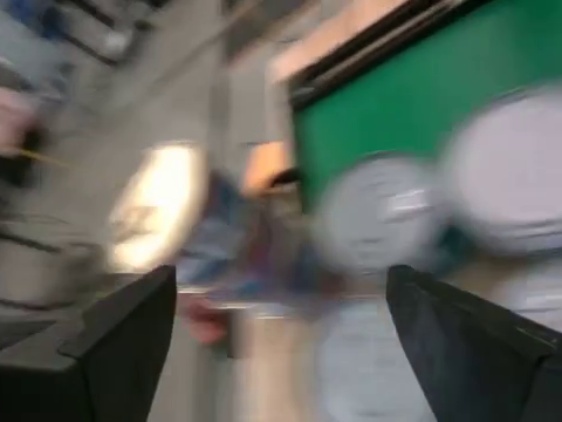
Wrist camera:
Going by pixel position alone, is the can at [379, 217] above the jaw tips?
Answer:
yes
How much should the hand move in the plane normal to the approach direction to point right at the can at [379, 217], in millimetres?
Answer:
73 mm right, 29 mm down
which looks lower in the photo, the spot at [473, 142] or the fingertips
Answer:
the fingertips
